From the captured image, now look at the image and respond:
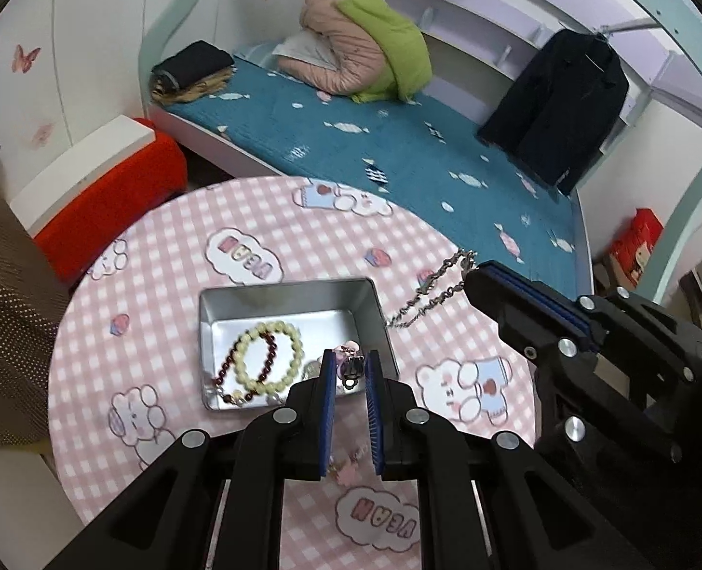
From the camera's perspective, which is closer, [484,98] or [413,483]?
[413,483]

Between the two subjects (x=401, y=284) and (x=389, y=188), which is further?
(x=389, y=188)

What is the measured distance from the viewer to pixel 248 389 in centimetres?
23.1

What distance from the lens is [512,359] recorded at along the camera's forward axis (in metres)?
0.326

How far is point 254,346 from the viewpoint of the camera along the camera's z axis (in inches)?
10.06

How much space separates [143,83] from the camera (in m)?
0.784

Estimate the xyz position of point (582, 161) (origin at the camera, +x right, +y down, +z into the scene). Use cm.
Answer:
(107.0, -56.9, 96.5)

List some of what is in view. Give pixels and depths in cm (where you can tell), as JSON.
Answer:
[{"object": "dark red bead bracelet", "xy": [244, 355]}, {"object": "small charm pendant", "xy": [350, 367], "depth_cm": 12.7}, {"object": "silver metal tin", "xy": [234, 307], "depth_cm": 24.1}, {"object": "round pink checked table", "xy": [167, 245], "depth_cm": 28.1}, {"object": "silver chain", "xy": [427, 293]}, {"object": "teal cover", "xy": [398, 134], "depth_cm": 105.4}]

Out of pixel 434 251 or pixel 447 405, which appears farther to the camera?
pixel 434 251

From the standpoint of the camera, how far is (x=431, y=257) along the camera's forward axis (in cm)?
37.1

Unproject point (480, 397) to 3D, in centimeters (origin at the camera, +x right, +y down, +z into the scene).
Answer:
(14.4, 12.5, 29.0)

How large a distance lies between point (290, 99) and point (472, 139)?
877 mm

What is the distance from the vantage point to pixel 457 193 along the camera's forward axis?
0.940m

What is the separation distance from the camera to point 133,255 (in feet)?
0.861

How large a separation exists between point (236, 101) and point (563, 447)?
1237mm

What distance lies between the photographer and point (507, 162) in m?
1.231

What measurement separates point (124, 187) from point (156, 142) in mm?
203

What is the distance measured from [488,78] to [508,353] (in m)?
1.565
